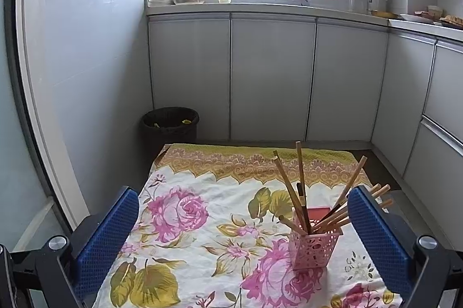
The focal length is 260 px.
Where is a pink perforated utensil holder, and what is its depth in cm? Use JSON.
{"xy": [308, 250], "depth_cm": 39.1}
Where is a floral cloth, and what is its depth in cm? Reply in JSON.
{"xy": [201, 296], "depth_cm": 35.3}
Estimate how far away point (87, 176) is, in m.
0.647
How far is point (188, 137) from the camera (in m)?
1.052
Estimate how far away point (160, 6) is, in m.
1.078
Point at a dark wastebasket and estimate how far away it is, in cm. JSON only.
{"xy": [171, 130], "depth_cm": 98.6}
